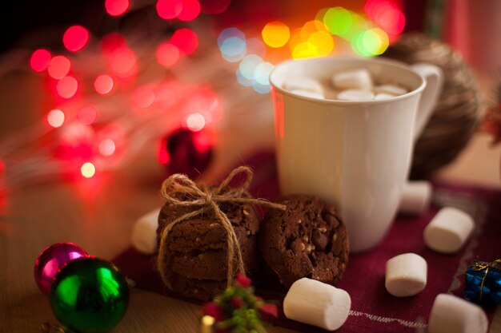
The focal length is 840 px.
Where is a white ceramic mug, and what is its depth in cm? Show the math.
Location: (351, 140)
Endpoints: (351, 250), (361, 58)
Size in the image = sqrt((361 - 351)^2 + (250 - 58)^2) = 192 px
Actual size ≈ 10.6 cm
Depth = focal length * actual size / size in the image = 840 * 10.6 / 192 = 46.4 cm
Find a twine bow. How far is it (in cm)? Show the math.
Location: (206, 203)
Endpoints: (162, 231), (282, 204)
Size in the image = sqrt((282 - 162)^2 + (231 - 204)^2) = 123 px
Actual size ≈ 6.5 cm
Depth = focal length * actual size / size in the image = 840 * 6.5 / 123 = 44.4 cm
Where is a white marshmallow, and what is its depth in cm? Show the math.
Location: (317, 304)
Endpoints: (285, 296), (349, 311)
Size in the image = sqrt((349 - 285)^2 + (311 - 296)^2) = 66 px
Actual size ≈ 3.2 cm
Depth = focal length * actual size / size in the image = 840 * 3.2 / 66 = 40.7 cm
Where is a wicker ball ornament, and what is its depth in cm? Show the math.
Location: (448, 105)
Endpoints: (434, 39), (448, 162)
Size in the image = sqrt((448 - 434)^2 + (162 - 39)^2) = 124 px
Actual size ≈ 8.0 cm
Depth = focal length * actual size / size in the image = 840 * 8.0 / 124 = 54.2 cm
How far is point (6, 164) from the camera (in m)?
0.580
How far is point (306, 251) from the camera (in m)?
0.438
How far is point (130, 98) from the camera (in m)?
0.689
